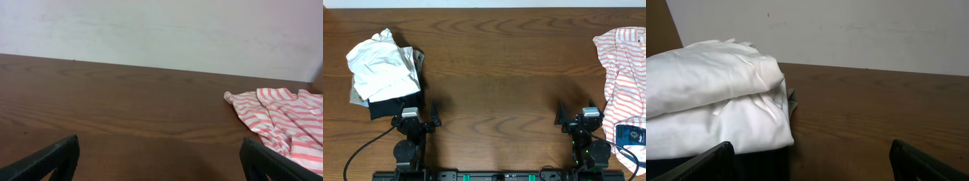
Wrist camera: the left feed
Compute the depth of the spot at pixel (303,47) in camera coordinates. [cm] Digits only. 54.6
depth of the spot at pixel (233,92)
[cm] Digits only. 49.9
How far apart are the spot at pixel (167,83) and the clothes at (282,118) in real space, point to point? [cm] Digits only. 30.9
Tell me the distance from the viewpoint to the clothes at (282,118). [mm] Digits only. 382
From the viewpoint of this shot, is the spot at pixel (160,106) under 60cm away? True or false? True.
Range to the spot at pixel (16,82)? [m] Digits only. 0.448
